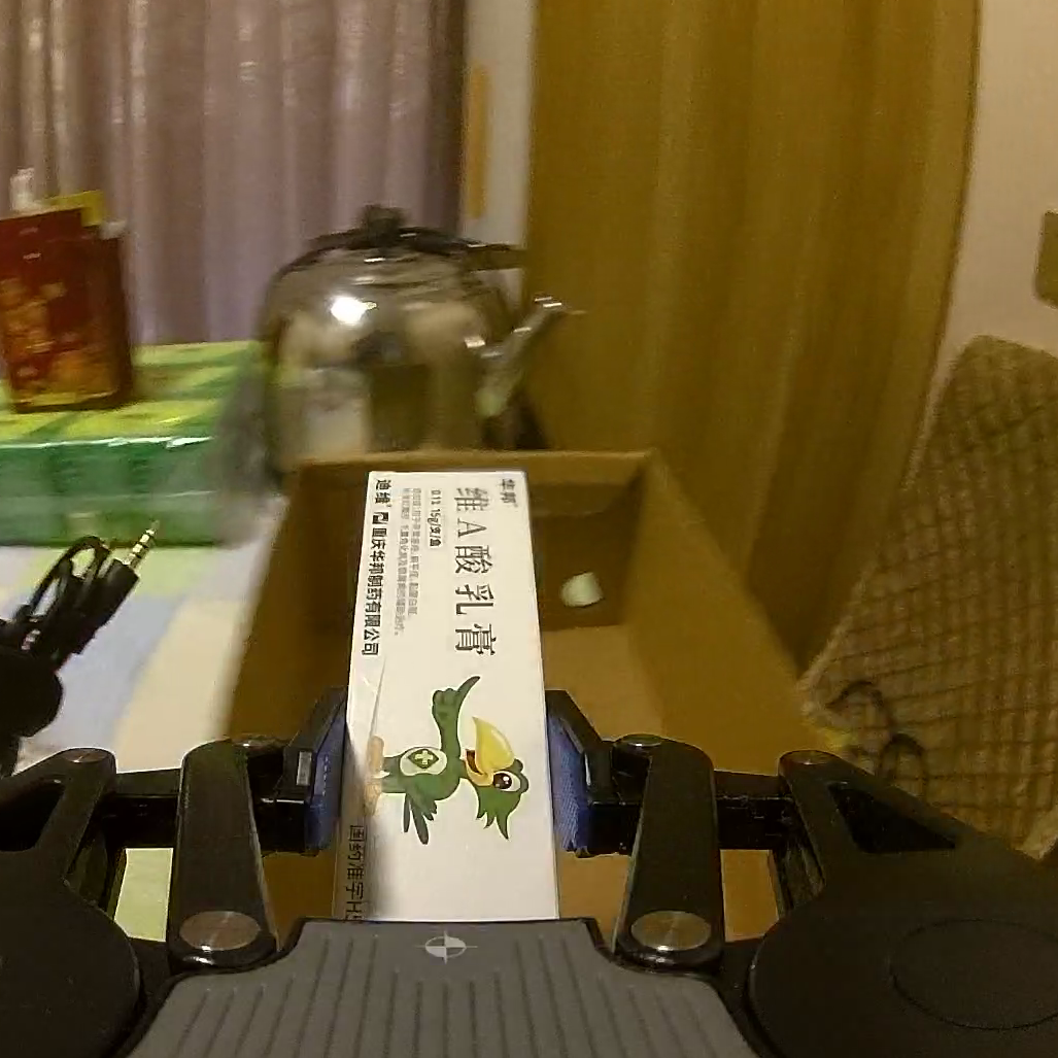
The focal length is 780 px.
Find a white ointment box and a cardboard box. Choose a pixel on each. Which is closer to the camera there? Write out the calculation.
White ointment box: at (452, 668), depth ≈ 14.1 cm
Cardboard box: at (663, 637), depth ≈ 43.7 cm
Comparison: 14.1 < 43.7
Closer: white ointment box
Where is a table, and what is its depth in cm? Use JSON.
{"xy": [190, 637], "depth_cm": 50.7}
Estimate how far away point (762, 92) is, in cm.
62.8
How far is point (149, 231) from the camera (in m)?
1.441
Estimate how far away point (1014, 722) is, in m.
0.534
